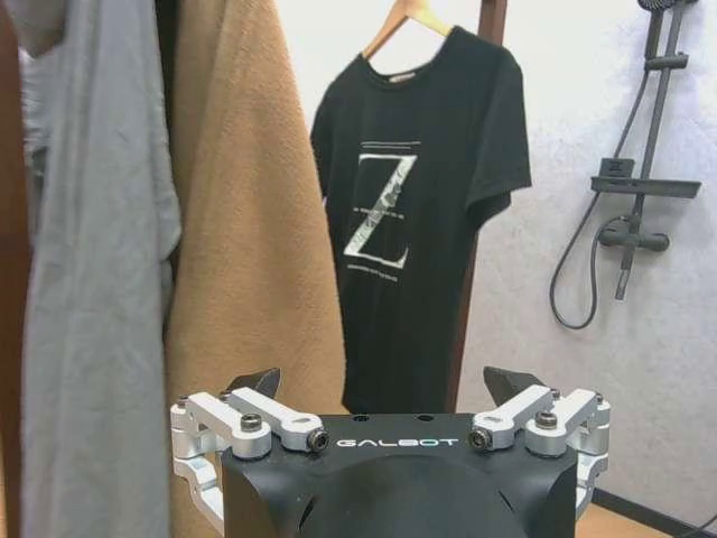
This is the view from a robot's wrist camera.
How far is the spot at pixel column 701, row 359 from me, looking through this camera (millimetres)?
1143 mm
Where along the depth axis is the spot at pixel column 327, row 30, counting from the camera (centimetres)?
167.1 cm
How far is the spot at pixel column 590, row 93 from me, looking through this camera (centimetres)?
123.1 cm
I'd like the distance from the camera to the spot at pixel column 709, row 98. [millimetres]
1090 mm
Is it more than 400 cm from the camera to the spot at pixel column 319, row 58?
No
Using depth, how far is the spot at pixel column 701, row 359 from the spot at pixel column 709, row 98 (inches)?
28.5 in
